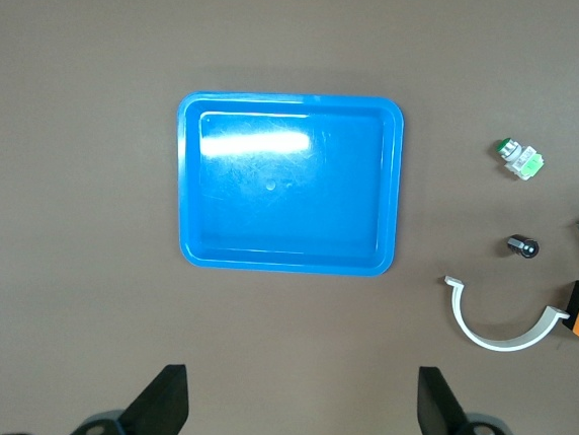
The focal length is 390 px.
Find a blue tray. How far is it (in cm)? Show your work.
Location: (288, 177)
Opposite edges: (178, 177), (397, 188)
Apparent size = sqrt((397 - 178)^2 + (188 - 177)^2) = 219 px
Physical size ≈ 33.4 cm
Distance = focal length * physical size / apparent size = 390 * 33.4 / 219 = 59.5 cm
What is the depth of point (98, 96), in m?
0.607
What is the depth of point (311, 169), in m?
0.610
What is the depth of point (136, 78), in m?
0.599
